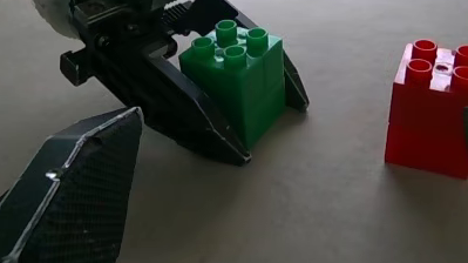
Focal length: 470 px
Starting at the red cube at (435, 108) in the picture, which horizontal direction leads toward the green cube at (237, 75), right or left?
Left.
If the green cube at (237, 75) were slid straight toward the red cube at (435, 108), would it move left or right across the image?
Right.
